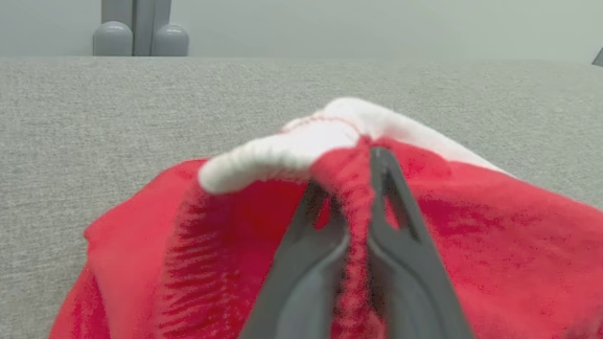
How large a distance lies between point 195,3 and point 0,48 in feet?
0.703

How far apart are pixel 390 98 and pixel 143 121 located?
0.171m

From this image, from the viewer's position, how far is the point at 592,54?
40.44 inches

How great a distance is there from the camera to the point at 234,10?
640 mm

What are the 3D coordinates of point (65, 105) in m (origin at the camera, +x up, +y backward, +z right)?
(0.034, -0.274, -0.123)

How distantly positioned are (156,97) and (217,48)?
389 millimetres

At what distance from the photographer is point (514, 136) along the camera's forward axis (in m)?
0.362

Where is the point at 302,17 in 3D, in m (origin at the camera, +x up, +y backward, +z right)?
(0.207, -0.687, 0.003)

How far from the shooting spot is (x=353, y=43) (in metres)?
0.751

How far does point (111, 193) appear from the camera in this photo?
230 millimetres

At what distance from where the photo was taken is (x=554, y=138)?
14.84 inches

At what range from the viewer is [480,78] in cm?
43.4

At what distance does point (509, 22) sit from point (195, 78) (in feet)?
2.335

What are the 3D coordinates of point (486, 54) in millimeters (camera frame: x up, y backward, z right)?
(207, -893, 336)

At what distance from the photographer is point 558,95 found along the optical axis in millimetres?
447

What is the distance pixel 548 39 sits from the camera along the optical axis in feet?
3.069
